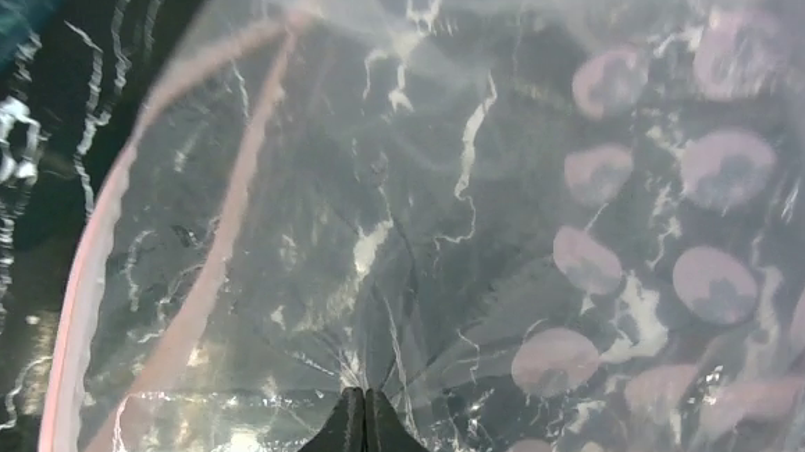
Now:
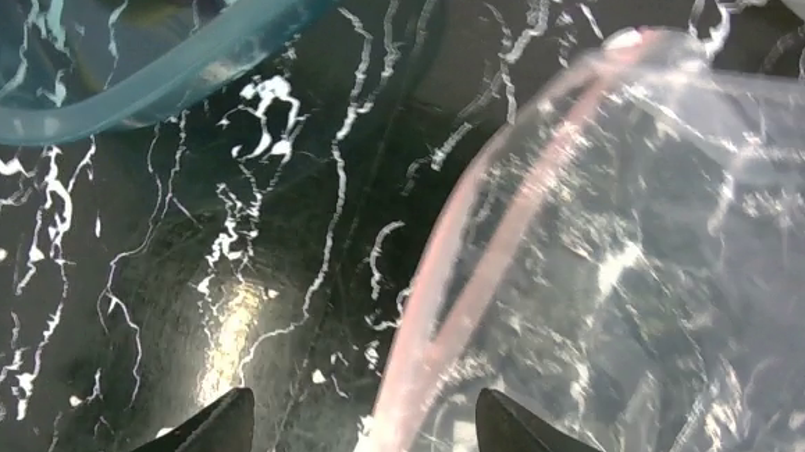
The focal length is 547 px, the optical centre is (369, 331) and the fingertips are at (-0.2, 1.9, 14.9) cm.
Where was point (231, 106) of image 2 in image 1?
out of view
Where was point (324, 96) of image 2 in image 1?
[62, 113]
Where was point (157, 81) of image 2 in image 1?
out of view
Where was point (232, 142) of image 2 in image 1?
out of view
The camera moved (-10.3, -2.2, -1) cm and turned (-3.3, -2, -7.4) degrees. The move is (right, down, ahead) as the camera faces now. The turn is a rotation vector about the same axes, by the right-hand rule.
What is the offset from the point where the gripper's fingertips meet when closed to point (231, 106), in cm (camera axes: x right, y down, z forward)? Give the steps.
Same point in image 1: out of view, so can't triangulate
Depth by eye ≈ 27.8 cm
Right of the camera = (x − centre x) × depth / focal length = (231 − 369) × 27.8 / 547 = -7.0 cm
Down from the camera = (y − centre y) × depth / focal length = (106 − 331) × 27.8 / 547 = -11.4 cm
From the fingertips = (right, down, depth) − fingertips = (-7.0, -11.4, 27.8) − (-0.2, 1.9, 14.9) = (-6.8, -13.3, 12.9) cm
Between the fingers? no
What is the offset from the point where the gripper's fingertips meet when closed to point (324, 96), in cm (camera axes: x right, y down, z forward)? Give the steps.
Same point in image 1: (62, 113)
Lens distortion: small
Corrected for the turn = (62, 113) rotated by (3.3, 2, 7.4) degrees = (111, 43)
Shift in x = 111 − 324 = -213 px
Pixels from centre = 111 − 369 = -258 px
Depth = (focal length × move right − pixels from centre × move ahead) / shift = (547 × (-10.3) − (-258) × (-1)) / (-213) = (-5634.1 − 258) / (-213) = -5892.1 / (-213) = 27.7 cm
Right of the camera = (x − centre x) × depth / focal length = (324 − 369) × 27.7 / 547 = -2.3 cm
Down from the camera = (y − centre y) × depth / focal length = (96 − 331) × 27.7 / 547 = -11.9 cm
From the fingertips = (right, down, depth) − fingertips = (-2.3, -11.9, 27.7) − (-0.2, 1.9, 14.9) = (-2.1, -13.8, 12.8) cm
Between the fingers? no
